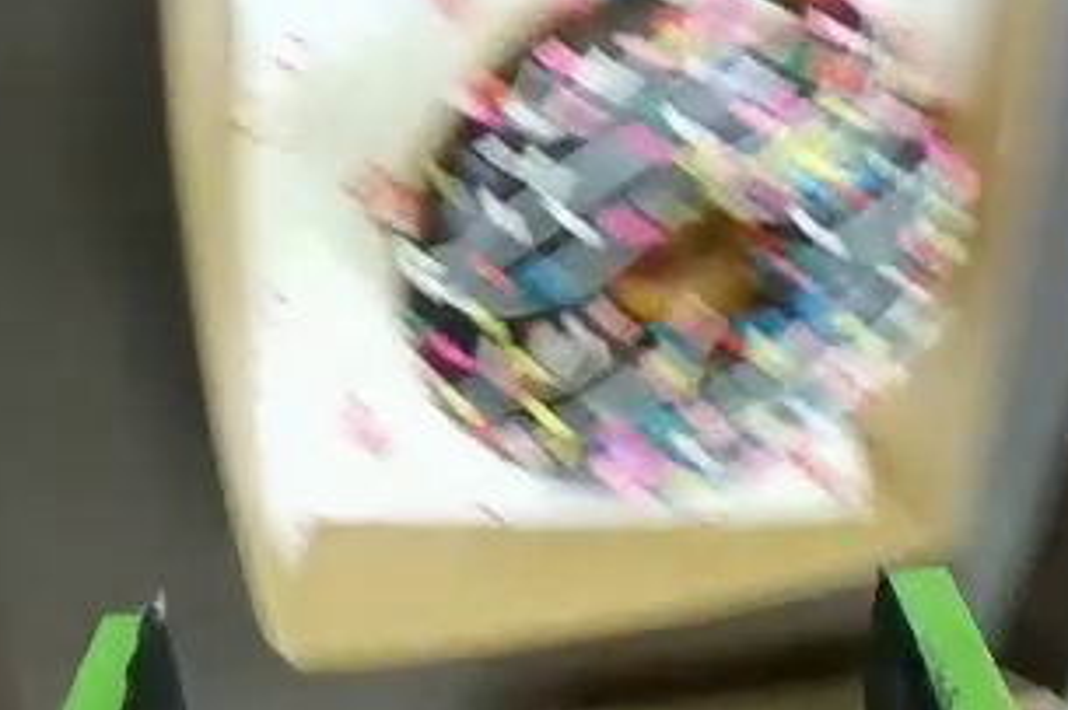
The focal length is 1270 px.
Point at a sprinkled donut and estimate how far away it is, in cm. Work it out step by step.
Position in the image: (688, 225)
Edges: (458, 418), (897, 48)
Size in the image = sqrt((897 - 458)**2 + (418 - 48)**2) = 574 px
Real size ~ 8.8 cm
Depth = focal length * real size / size in the image = 1270 * 8.8 / 574 = 19.5 cm
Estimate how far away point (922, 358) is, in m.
0.231
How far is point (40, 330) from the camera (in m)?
0.224
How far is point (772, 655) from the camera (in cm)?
29.1
